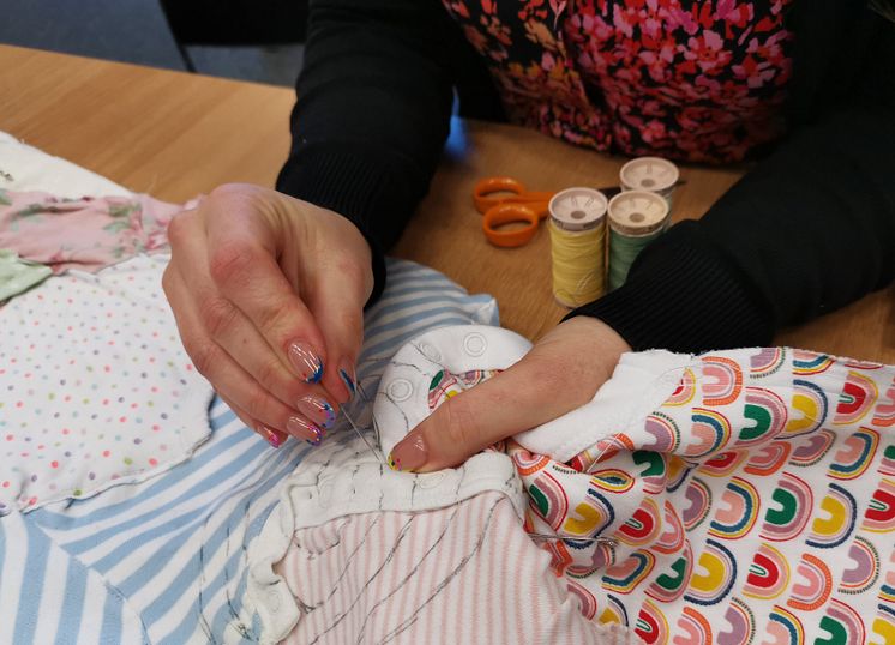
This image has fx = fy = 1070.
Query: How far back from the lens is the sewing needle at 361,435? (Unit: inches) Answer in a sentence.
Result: Relative to the camera, the sewing needle at 361,435 sits at a depth of 17.2 in.
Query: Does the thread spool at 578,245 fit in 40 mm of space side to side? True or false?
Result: True.
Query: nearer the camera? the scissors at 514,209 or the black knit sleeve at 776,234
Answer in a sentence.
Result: Of the scissors at 514,209 and the black knit sleeve at 776,234, the one in front from the camera's view is the black knit sleeve.
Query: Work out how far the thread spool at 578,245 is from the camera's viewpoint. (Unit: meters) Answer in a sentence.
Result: The camera sees the thread spool at 578,245 at a depth of 0.482 m.
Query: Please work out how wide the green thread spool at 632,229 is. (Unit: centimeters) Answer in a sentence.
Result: Width-wise, the green thread spool at 632,229 comes in at 2.2 cm.
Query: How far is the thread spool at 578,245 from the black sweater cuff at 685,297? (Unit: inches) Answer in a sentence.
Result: Measured point to point, the thread spool at 578,245 and the black sweater cuff at 685,297 are 2.2 in apart.
